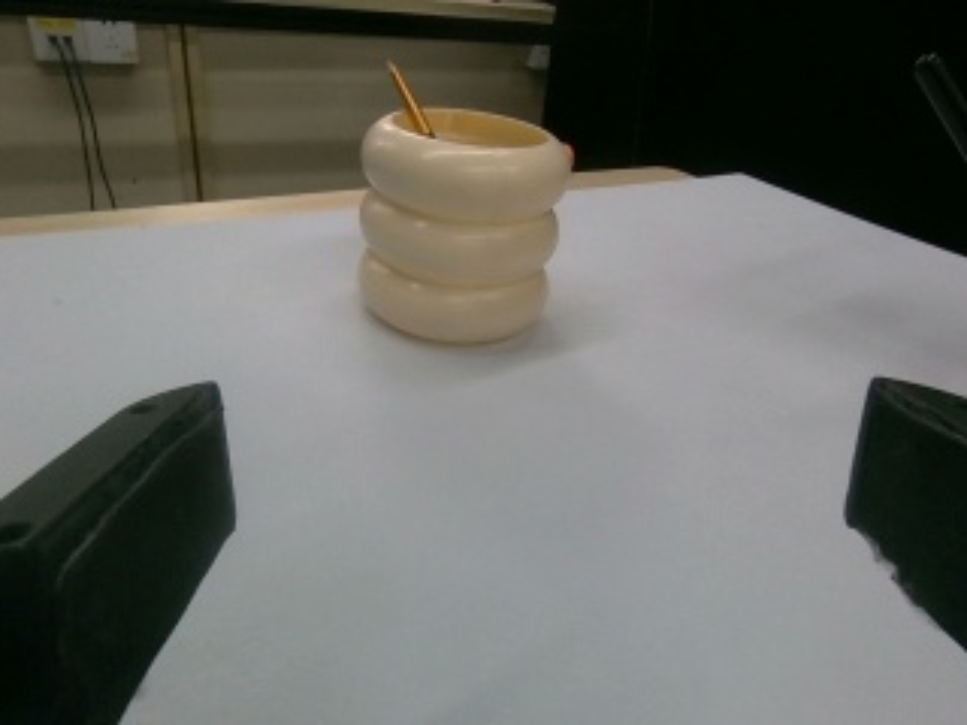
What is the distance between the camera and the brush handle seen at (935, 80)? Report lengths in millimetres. 301 mm from the camera.
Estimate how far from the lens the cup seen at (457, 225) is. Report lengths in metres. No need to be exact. 0.30 m, roughly.
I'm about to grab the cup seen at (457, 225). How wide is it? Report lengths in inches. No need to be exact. Somewhere near 4 in.
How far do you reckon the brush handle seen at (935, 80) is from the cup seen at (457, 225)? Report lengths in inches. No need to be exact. Roughly 9 in in a straight line.
